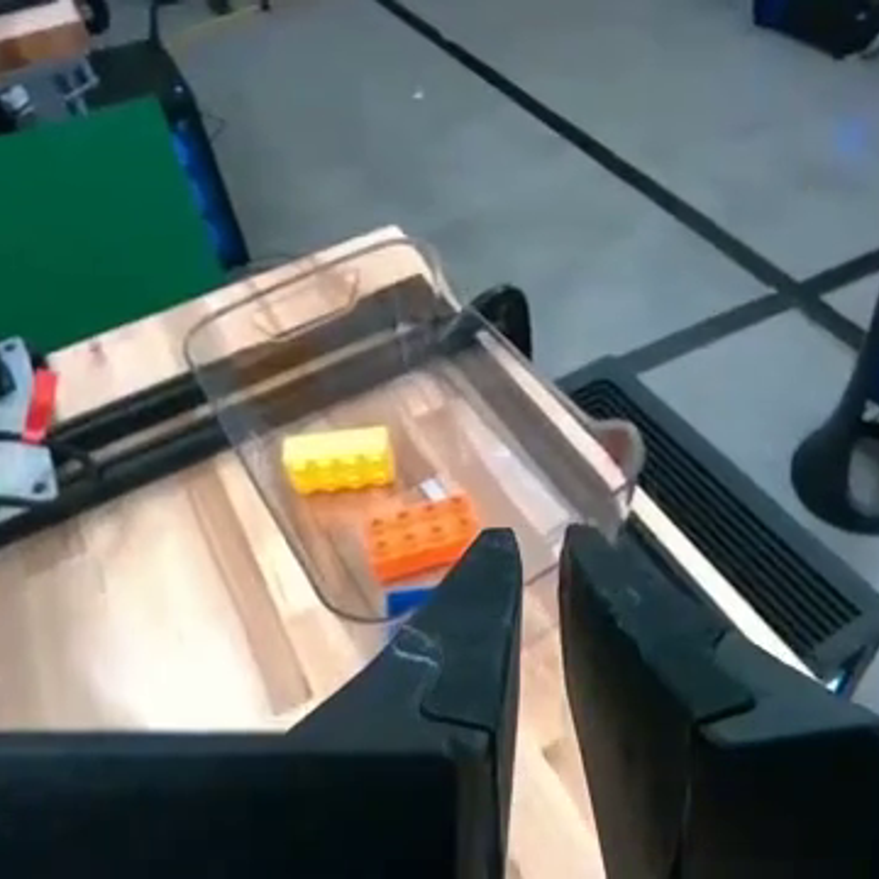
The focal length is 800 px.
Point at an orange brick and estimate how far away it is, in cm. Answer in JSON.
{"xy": [418, 538], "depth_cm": 44.9}
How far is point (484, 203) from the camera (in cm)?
227.8
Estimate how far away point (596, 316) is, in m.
1.892
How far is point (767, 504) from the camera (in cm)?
85.2
